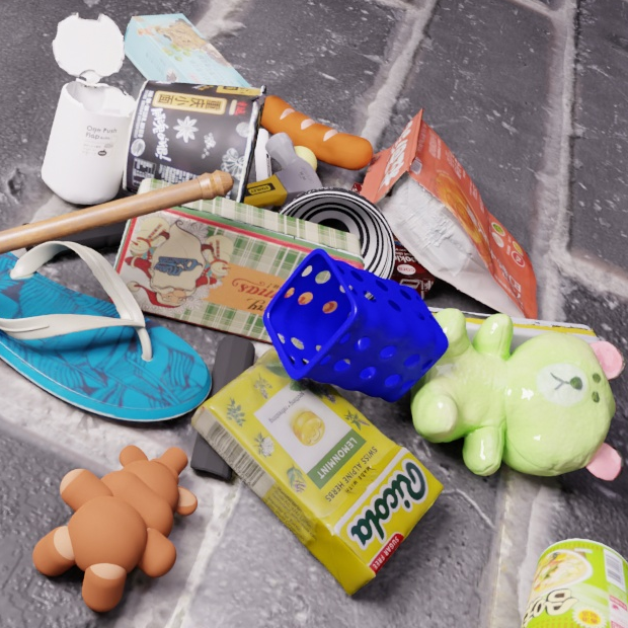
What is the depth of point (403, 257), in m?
0.965
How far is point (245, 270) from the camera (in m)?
0.785
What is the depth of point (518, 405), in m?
0.759
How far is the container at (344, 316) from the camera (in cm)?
76.1
